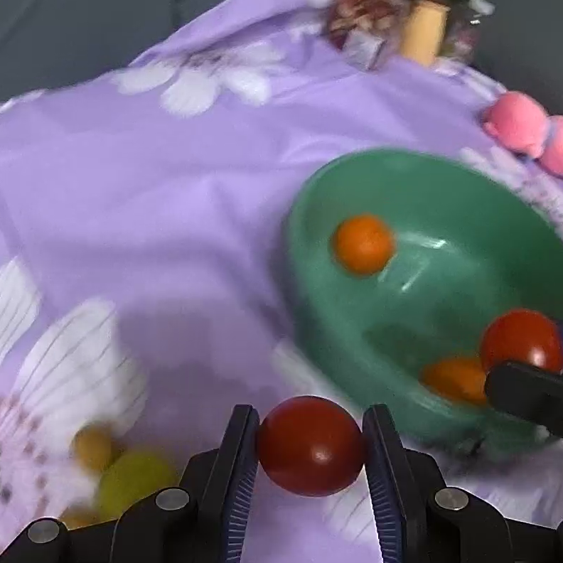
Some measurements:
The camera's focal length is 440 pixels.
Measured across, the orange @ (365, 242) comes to 42 mm.
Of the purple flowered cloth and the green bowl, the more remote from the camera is the green bowl.
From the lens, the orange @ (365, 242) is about 293 mm away.
